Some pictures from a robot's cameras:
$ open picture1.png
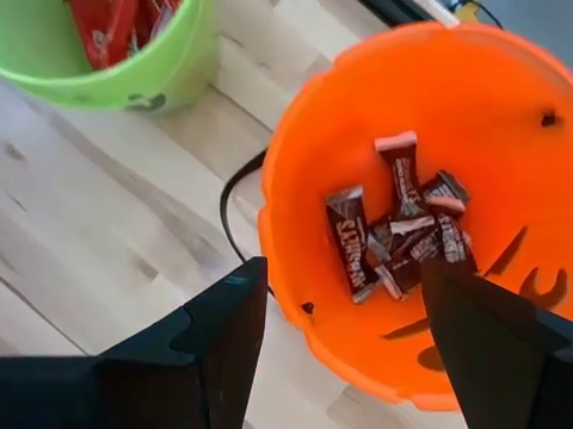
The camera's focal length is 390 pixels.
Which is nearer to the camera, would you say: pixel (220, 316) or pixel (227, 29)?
pixel (220, 316)

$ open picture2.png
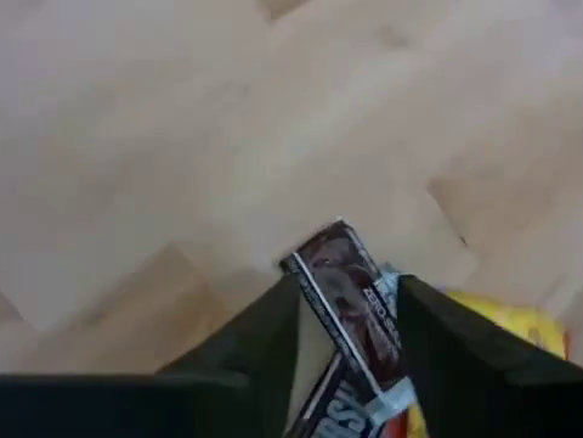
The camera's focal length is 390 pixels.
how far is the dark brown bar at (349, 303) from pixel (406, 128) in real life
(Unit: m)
0.080

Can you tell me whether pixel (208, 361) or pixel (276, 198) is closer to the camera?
pixel (208, 361)

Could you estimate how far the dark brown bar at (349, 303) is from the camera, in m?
0.136

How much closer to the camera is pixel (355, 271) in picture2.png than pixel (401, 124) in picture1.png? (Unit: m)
0.144

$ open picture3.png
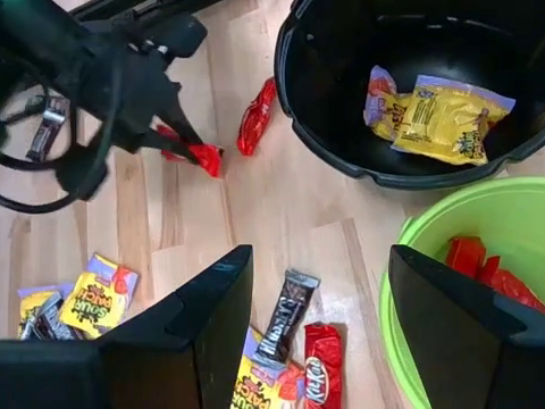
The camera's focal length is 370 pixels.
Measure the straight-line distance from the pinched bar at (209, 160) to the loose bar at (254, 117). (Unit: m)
0.063

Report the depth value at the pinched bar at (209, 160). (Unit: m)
0.380

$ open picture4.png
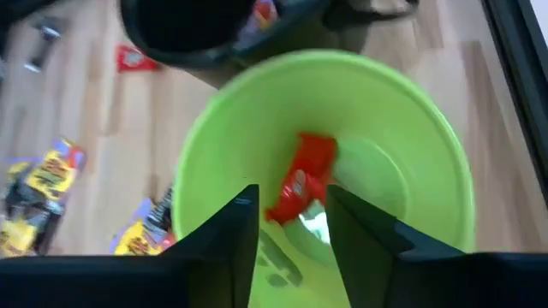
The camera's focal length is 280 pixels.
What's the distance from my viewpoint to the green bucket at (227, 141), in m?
0.183

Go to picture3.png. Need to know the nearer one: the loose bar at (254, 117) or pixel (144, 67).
pixel (144, 67)

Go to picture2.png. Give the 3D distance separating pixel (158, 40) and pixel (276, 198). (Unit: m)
0.071

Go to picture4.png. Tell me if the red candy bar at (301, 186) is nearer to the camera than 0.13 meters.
no

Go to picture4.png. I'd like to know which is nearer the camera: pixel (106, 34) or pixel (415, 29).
pixel (415, 29)

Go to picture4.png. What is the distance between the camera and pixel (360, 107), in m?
0.175

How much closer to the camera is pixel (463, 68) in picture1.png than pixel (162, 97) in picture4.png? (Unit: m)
0.148

